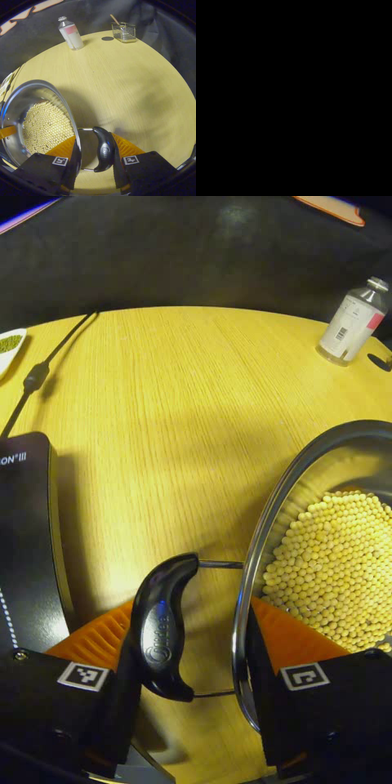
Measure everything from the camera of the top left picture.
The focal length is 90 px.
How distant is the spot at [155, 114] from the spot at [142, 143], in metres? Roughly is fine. It's about 0.08 m.
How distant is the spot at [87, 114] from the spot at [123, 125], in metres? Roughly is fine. It's about 0.08 m.
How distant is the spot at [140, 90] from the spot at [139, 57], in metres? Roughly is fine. It's about 0.15 m.
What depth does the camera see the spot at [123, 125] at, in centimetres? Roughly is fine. That's 17 cm.
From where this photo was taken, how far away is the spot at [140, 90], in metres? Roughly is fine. Looks like 0.19 m.
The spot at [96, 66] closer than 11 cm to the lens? no
